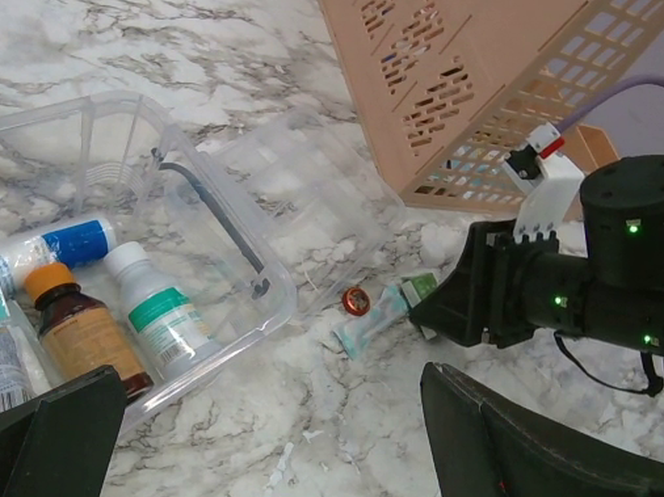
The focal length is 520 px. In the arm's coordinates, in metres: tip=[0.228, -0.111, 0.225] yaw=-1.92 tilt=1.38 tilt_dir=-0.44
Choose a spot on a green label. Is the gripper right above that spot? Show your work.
Green label: pixel (167, 300)
Where the gripper would land: (135, 488)
Gap right in the image ≈ -0.002 m
Gap up in the image ≈ 0.109 m
Image right, in the arm's axes = (cos(yaw), sin(yaw)) = (cos(-1.92), sin(-1.92)) = (-0.342, -0.940)
Image up, in the arm's axes = (-sin(yaw), cos(yaw)) = (0.940, -0.342)
Move = gap right * image right + gap up * image up = -0.002 * (-0.342, -0.940) + 0.109 * (0.940, -0.342) = (0.103, -0.035) m
Target = tip + move = (0.228, -0.111) + (0.103, -0.035) = (0.331, -0.146) m
Length of the move = sqrt(0.103^2 + (-0.035)^2) = 0.109 m
Lined up (within 0.02 m)? 0.109 >= 0.02, so no
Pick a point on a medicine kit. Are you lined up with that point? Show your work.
Medicine kit: pixel (202, 251)
Where the gripper would land: (135, 488)
Gap right in the image ≈ 0.028 m
Gap up in the image ≈ 0.185 m
Image right, in the arm's axes = (cos(yaw), sin(yaw)) = (cos(-1.92), sin(-1.92)) = (-0.342, -0.940)
Image up, in the arm's axes = (-sin(yaw), cos(yaw)) = (0.940, -0.342)
Move = gap right * image right + gap up * image up = 0.028 * (-0.342, -0.940) + 0.185 * (0.940, -0.342) = (0.164, -0.090) m
Target = tip + move = (0.228, -0.111) + (0.164, -0.090) = (0.392, -0.201) m
Length of the move = sqrt(0.164^2 + (-0.090)^2) = 0.187 m
Lined up (within 0.02 m)? 0.187 >= 0.02, so no
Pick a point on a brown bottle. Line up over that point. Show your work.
Brown bottle: pixel (79, 333)
Where the gripper would land: (135, 488)
Gap right in the image ≈ -0.051 m
Gap up in the image ≈ 0.077 m
Image right, in the arm's axes = (cos(yaw), sin(yaw)) = (cos(-1.92), sin(-1.92)) = (-0.342, -0.940)
Image up, in the arm's axes = (-sin(yaw), cos(yaw)) = (0.940, -0.342)
Move = gap right * image right + gap up * image up = -0.051 * (-0.342, -0.940) + 0.077 * (0.940, -0.342) = (0.090, 0.022) m
Target = tip + move = (0.228, -0.111) + (0.090, 0.022) = (0.318, -0.089) m
Length of the move = sqrt(0.090^2 + 0.022^2) = 0.093 m
Already lined up (within 0.02 m)? 0.093 >= 0.02, so no
